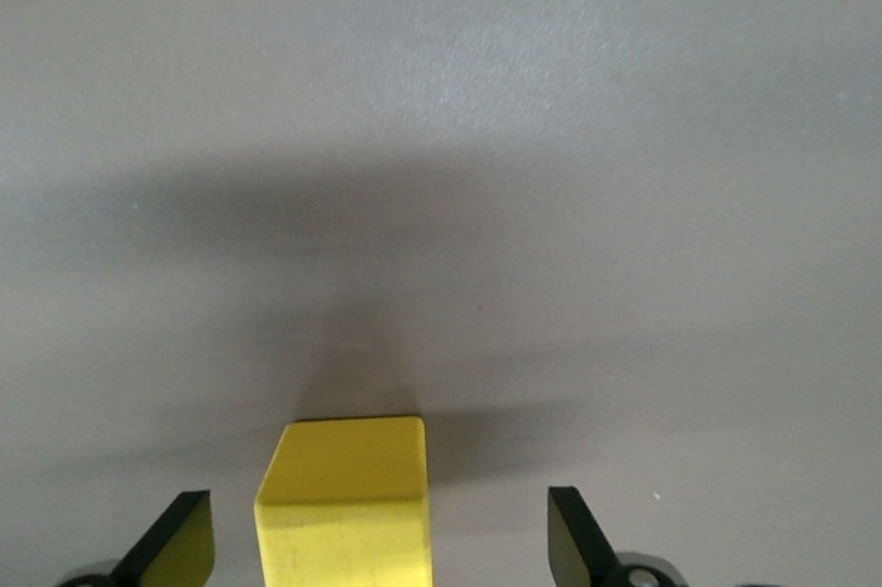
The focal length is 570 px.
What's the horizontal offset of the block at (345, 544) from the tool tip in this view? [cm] Left 1.0 cm.
